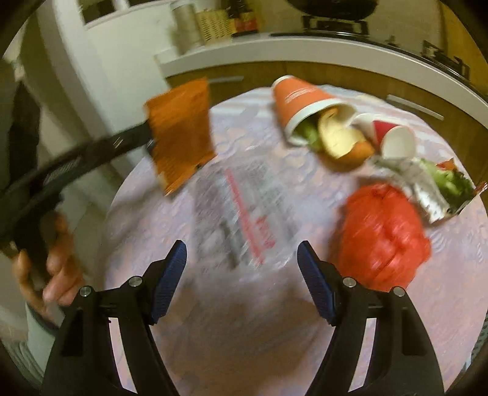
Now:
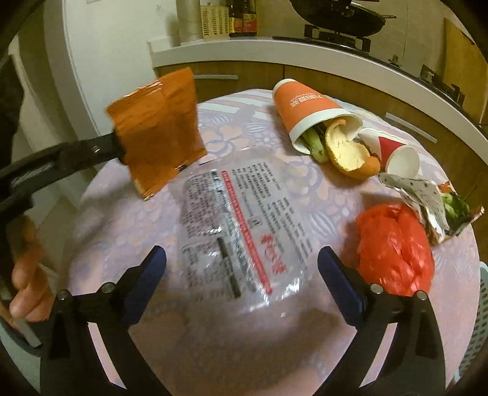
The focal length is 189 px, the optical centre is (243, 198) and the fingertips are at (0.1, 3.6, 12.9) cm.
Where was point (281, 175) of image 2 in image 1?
[277, 167]
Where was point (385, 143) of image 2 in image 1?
[380, 125]
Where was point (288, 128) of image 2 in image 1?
[284, 123]
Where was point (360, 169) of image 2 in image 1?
[349, 155]
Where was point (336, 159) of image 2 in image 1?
[329, 147]
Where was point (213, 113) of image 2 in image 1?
[221, 117]
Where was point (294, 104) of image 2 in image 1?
[288, 101]
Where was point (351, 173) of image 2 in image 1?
[342, 159]
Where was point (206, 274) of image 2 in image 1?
[213, 256]
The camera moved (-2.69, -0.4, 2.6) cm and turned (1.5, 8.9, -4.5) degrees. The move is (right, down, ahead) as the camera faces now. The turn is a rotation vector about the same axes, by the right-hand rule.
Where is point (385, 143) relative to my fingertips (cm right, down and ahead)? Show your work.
In image 1: (380, 125)
Lens distortion: too large to triangulate
Estimated depth ~ 16.3 cm
Right of the camera ~ 16.4 cm
Down from the camera ~ -6.4 cm
Offset = (right, down, depth) - fingertips = (16.4, -6.4, 16.3) - (0.1, 3.6, 12.9) = (16.3, -10.0, 3.4) cm
Between the fingers? no
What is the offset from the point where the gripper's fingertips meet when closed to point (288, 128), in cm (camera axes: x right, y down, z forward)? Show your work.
In image 1: (284, 123)
Lens distortion: small
With the camera's turn undone = (284, 123) rotated by (-1.5, -8.9, 4.5) degrees = (259, 133)
Parallax in x = 259 - 288 = -29 px
Pixels from centre = 259 - 243 = 16 px
Depth = (focal length * move right - pixels from centre * move ahead) / parallax = (189 * (-2.69) - 16 * 2.6) / (-29) = (-508.41 - 41.6) / (-29) = -550.01 / (-29) = 19.0 cm
Right of the camera ~ 4.9 cm
Down from the camera ~ -7.6 cm
Offset = (right, down, depth) - fingertips = (4.9, -7.6, 19.0) - (0.1, 3.6, 12.9) = (4.8, -11.2, 6.1) cm
Between the fingers? no
